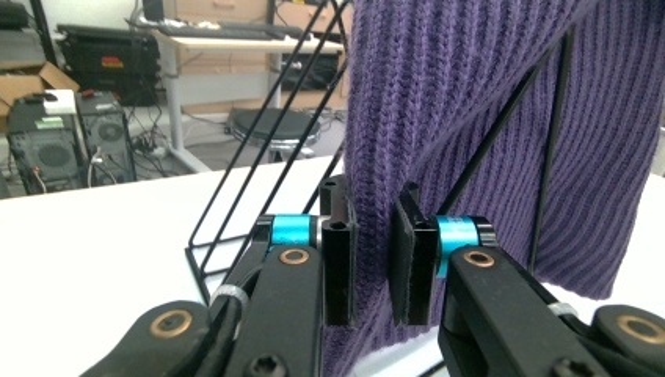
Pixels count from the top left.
Out of the spot at (x=574, y=234) and the spot at (x=405, y=319), closest to the camera is the spot at (x=405, y=319).
The estimated depth of the spot at (x=554, y=277) from the camera is 0.174 metres.
Looking through the camera, the spot at (x=424, y=150) is about 0.095 metres away.
The spot at (x=342, y=343) appears at a camera distance of 0.098 metres.
Checking the spot at (x=385, y=22) against the spot at (x=116, y=121), the farther from the camera turns out to be the spot at (x=116, y=121).
The spot at (x=116, y=121) and the spot at (x=405, y=319) are 1.576 metres apart.
